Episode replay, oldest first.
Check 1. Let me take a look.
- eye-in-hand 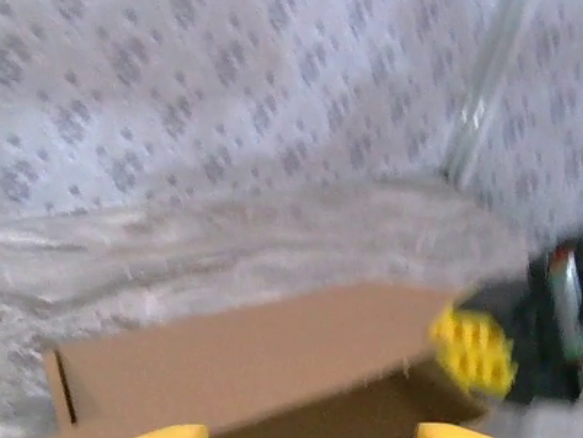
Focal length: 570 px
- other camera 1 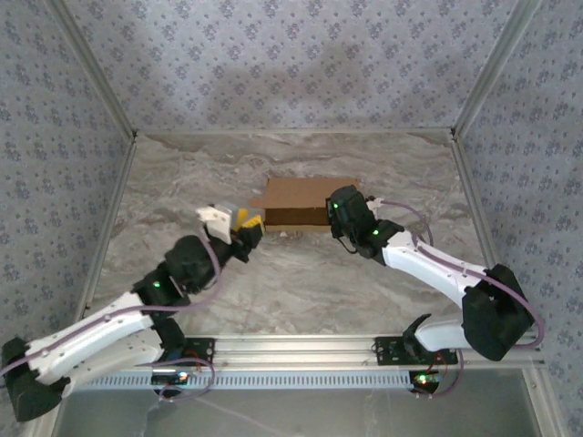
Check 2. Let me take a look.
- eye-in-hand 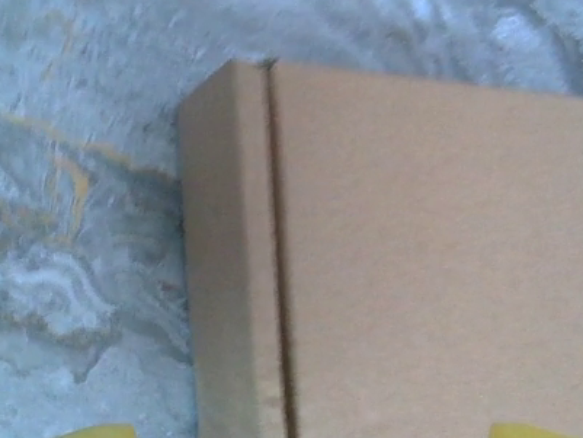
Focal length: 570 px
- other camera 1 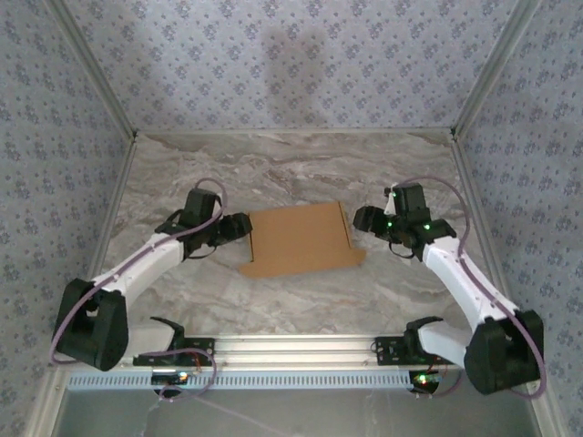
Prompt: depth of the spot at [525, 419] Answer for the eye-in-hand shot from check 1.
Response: Around 49.0 centimetres.

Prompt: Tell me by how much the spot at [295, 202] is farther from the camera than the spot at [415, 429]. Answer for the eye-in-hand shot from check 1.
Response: Around 29.7 centimetres.

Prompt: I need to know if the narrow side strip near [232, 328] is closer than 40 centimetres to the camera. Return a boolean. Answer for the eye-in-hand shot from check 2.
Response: True

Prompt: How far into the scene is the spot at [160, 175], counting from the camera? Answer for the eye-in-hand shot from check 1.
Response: Around 69.9 centimetres.

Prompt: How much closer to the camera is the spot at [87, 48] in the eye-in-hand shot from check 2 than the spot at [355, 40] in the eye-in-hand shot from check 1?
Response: 57.6 centimetres.

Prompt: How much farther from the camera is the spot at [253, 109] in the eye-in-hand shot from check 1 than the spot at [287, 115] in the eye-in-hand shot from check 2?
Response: 57.8 centimetres.

